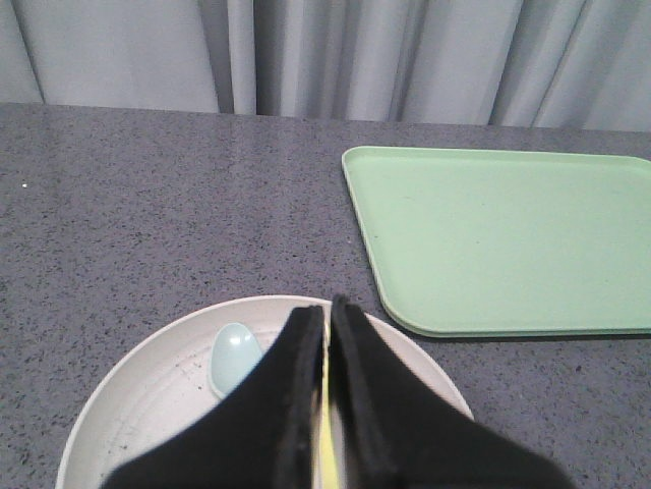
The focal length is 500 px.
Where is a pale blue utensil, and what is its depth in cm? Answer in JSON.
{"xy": [235, 351], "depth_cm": 29.5}
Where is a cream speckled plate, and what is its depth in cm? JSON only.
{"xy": [133, 391], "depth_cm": 26.9}
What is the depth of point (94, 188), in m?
0.446
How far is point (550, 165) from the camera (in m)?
0.569
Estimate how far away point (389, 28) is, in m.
0.576
